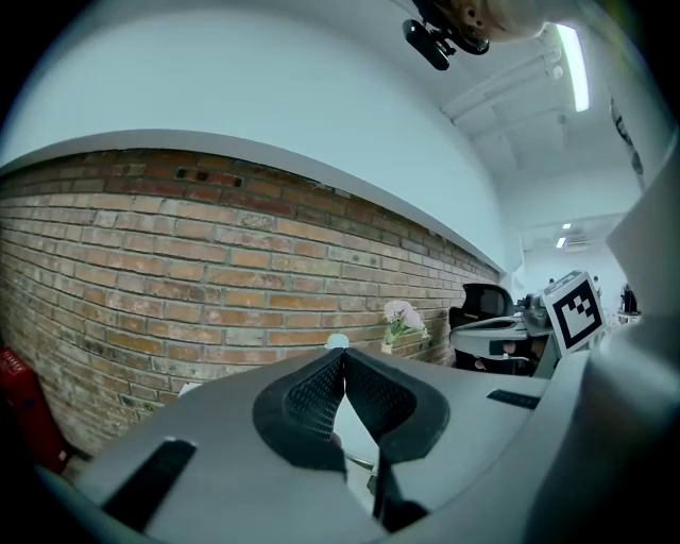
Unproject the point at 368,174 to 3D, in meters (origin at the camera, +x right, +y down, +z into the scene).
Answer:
(0.087, -0.311, 0.467)

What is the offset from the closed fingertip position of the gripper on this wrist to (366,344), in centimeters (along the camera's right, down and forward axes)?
(9.1, 23.9, 48.9)

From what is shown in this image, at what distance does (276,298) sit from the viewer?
45.4cm

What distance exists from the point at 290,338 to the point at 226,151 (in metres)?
0.585

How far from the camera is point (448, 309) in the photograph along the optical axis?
887 millimetres

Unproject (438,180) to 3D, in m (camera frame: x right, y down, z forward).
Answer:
(0.514, -0.484, 0.705)

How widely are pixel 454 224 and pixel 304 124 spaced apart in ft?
2.728

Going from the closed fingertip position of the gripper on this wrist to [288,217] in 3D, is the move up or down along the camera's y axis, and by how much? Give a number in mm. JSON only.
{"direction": "up", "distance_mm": 225}

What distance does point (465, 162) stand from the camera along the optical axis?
1040mm

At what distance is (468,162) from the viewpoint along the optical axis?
107.6cm

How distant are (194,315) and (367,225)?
0.654 m

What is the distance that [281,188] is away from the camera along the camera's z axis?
18.50 inches

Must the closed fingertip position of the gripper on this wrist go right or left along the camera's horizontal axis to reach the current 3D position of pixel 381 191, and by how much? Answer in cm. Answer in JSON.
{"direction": "right", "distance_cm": 13.2}

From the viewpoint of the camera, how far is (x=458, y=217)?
78.9 cm

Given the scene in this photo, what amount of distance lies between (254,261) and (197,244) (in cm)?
17.2

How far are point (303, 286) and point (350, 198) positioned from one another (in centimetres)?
38.0

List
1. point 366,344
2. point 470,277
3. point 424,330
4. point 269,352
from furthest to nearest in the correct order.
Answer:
point 470,277 → point 366,344 → point 424,330 → point 269,352

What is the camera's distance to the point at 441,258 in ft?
2.941

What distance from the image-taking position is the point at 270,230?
17.86 inches

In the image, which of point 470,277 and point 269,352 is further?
point 470,277

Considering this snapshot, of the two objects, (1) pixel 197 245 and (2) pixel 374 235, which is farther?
(2) pixel 374 235

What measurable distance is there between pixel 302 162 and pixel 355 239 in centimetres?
32.2

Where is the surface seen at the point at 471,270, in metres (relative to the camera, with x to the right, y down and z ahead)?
(1.118, -0.008, 1.158)

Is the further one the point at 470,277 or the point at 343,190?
the point at 470,277

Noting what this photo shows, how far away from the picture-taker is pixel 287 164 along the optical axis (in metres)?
0.403

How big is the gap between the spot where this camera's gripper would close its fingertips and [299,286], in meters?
0.404

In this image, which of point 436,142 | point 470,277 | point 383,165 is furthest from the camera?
point 470,277
